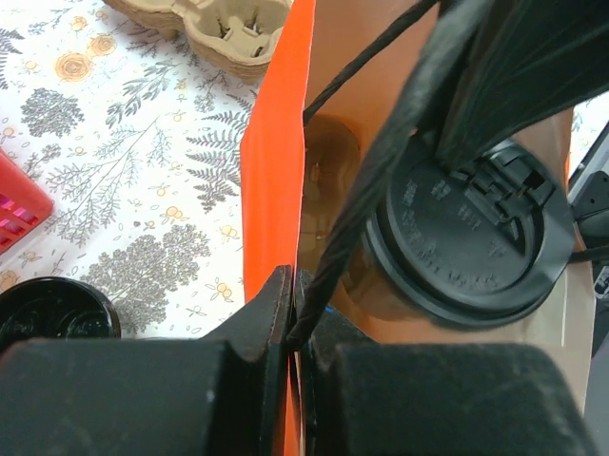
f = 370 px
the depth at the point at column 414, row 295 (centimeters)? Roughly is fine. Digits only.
14
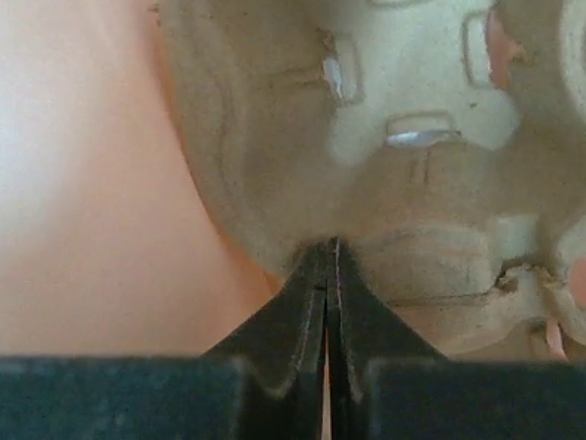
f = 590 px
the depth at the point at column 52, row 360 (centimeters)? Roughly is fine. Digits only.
4
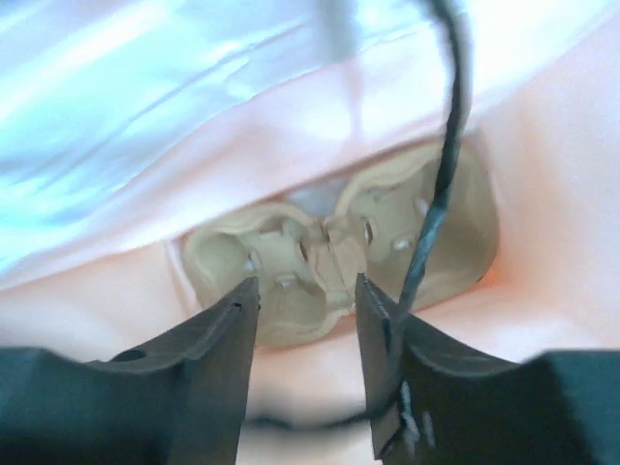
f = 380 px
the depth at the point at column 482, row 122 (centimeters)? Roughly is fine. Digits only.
28
